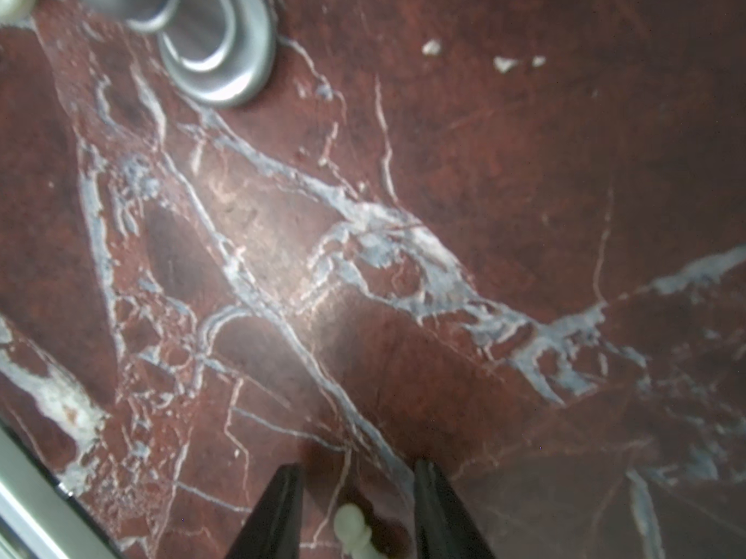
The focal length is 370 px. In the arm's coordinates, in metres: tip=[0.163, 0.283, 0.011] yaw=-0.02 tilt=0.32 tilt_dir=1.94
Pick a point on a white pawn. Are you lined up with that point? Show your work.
White pawn: pixel (369, 551)
Where the gripper would land: (359, 469)
Offset right in the picture ≈ 0.002 m
Offset up in the picture ≈ -0.024 m
Picture right, in the arm's axes = (cos(yaw), sin(yaw)) = (cos(-0.02), sin(-0.02)) = (1.000, -0.020)
Picture up, in the arm's axes = (-sin(yaw), cos(yaw)) = (0.020, 1.000)
Move = offset right · picture right + offset up · picture up = 0.002 · (1.000, -0.020) + (-0.024) · (0.020, 1.000) = (0.002, -0.024) m
New position = tip + move = (0.163, 0.283) + (0.002, -0.024) = (0.165, 0.259) m
Length of the move = √(0.002² + (-0.024)²) = 0.024 m
Lined up (within 0.02 m)? 0.024 ≥ 0.02, so no
